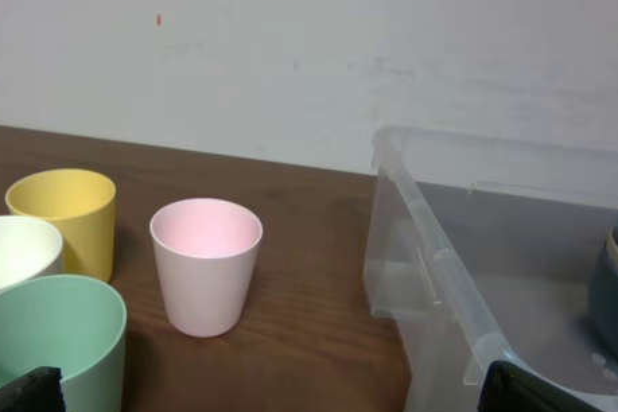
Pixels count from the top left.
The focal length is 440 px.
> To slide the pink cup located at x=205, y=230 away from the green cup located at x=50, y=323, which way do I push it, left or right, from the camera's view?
right
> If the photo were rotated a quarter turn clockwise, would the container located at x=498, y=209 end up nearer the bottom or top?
bottom
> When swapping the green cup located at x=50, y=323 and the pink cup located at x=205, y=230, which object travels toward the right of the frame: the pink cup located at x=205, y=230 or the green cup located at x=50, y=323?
the green cup
